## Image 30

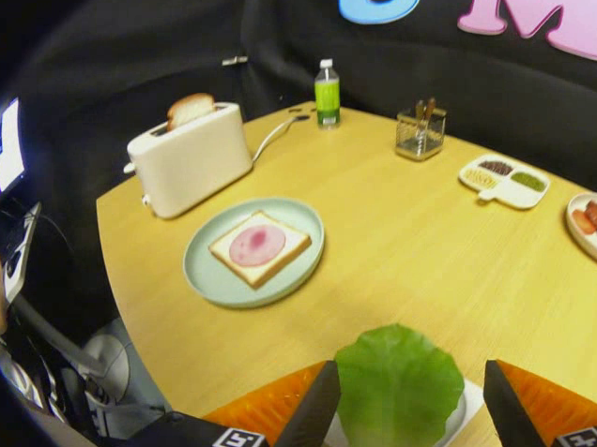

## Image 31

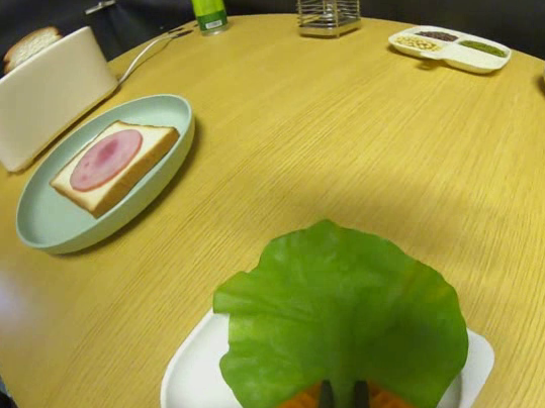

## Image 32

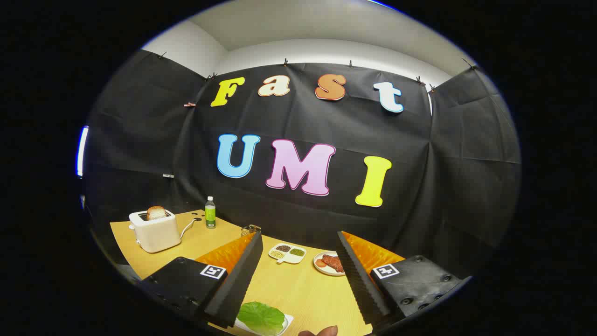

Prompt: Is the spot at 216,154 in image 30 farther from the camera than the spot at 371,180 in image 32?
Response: No

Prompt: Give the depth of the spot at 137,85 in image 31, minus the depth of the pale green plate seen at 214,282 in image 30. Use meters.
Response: 0.110 metres

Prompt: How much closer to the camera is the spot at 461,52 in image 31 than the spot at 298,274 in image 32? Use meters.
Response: 0.114 metres

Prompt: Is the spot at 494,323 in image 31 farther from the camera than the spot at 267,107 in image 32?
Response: No

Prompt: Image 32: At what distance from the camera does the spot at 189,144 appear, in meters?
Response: 1.019 metres

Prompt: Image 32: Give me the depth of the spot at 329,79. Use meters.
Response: 0.804 metres

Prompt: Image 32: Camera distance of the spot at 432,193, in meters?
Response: 0.657 metres

